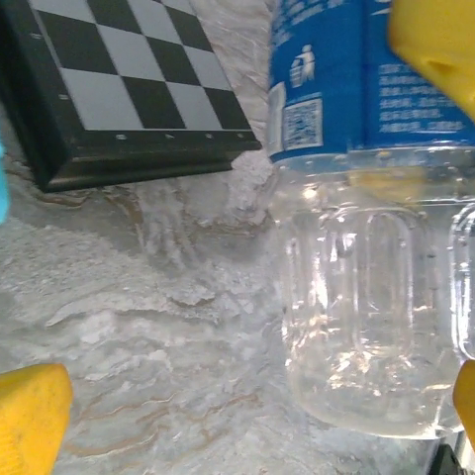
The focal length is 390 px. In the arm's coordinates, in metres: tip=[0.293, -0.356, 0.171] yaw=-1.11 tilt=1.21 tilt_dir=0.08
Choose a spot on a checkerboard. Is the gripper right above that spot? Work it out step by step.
Checkerboard: at (124, 79)
Spot straight below the gripper: (37, 441)
Gap right in the picture ≈ -0.027 m, after correcting for the viewing angle (in raw pixels, the point is right of the landing spot)
Gap up in the picture ≈ 0.206 m
Picture right, in the arm's axes = (cos(yaw), sin(yaw)) = (cos(-1.11), sin(-1.11)) = (0.445, -0.896)
Picture up, in the arm's axes = (-sin(yaw), cos(yaw)) = (0.896, 0.445)
Move = gap right * picture right + gap up * picture up = -0.027 * (0.445, -0.896) + 0.206 * (0.896, 0.445) = (0.173, 0.116) m
Target = tip + move = (0.293, -0.356) + (0.173, 0.116) = (0.466, -0.240) m
Length of the move = sqrt(0.173^2 + 0.116^2) = 0.208 m
Lined up (within 0.02 m)? 0.208 >= 0.02, so no
